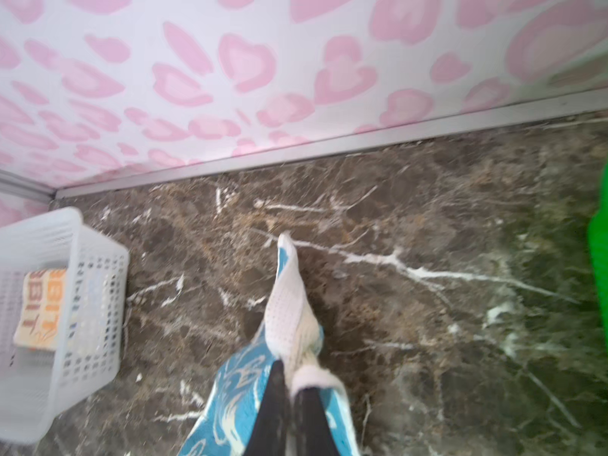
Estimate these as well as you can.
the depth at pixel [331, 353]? 282 mm.
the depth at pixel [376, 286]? 282 mm.
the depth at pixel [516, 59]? 241 mm.
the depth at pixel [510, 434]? 223 mm.
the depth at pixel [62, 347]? 281 mm.
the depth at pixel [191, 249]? 380 mm.
